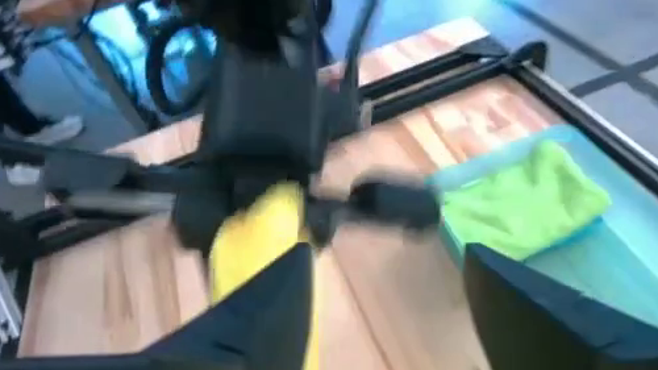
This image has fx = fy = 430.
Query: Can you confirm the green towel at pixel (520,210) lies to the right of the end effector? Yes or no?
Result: yes
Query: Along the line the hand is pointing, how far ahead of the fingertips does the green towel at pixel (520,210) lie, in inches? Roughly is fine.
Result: ~12 in
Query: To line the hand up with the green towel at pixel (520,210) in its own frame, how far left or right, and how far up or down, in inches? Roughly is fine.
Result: 6 in right, then 5 in down
